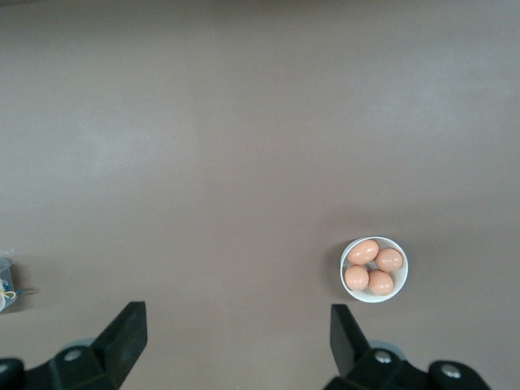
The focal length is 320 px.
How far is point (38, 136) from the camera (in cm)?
56.1
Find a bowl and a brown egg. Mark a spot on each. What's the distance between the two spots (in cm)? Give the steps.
Bowl: pixel (366, 296), depth ≈ 54.5 cm
Brown egg: pixel (388, 260), depth ≈ 53.8 cm
Offset in the image plane ≈ 7.3 cm
Depth offset = 54.5 - 53.8 = 0.7 cm
Total distance = √(offset in the image plane² + depth offset²) = √(7.3² + 0.7²) = 7.3 cm
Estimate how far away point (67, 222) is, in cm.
57.8
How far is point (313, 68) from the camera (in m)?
0.547
